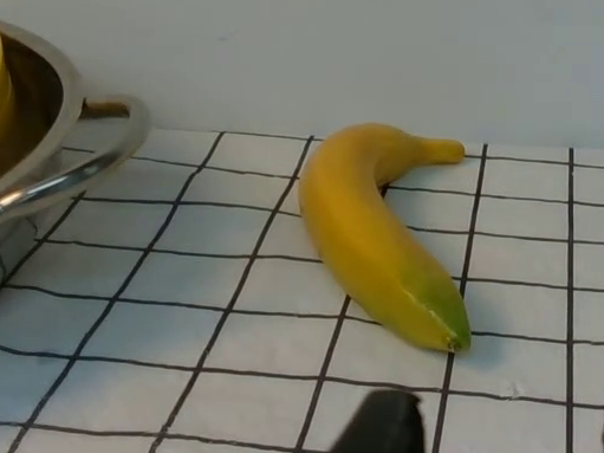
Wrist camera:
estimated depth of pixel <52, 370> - 43.3 centimeters
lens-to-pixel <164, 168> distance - 57.2 centimeters
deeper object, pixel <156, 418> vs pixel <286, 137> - pixel <286, 137>
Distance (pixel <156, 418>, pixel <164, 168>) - 19.5 centimeters
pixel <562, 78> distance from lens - 56.7 centimeters
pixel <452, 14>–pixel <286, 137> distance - 11.4 centimeters
